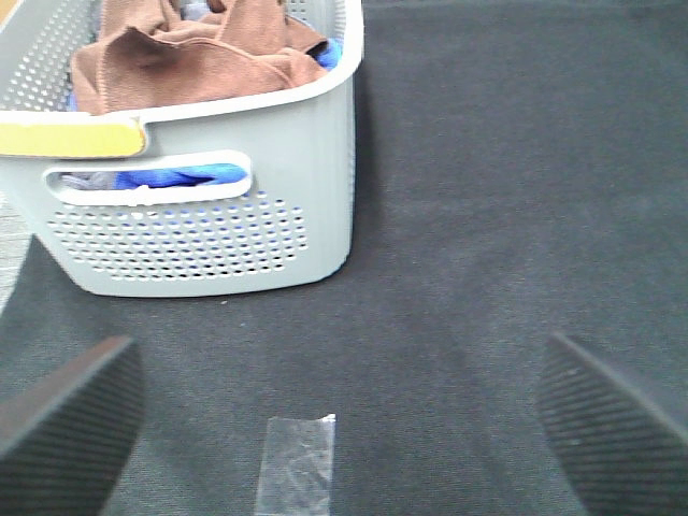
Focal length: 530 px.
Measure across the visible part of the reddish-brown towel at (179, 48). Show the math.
True size ~ 23.6 cm
Edges: (71, 61), (316, 32)
Size in pixels = sqrt((316 - 71)**2 + (61 - 32)**2) = 247 px
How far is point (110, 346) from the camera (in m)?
0.107
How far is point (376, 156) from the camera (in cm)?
53.4
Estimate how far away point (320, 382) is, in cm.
38.2
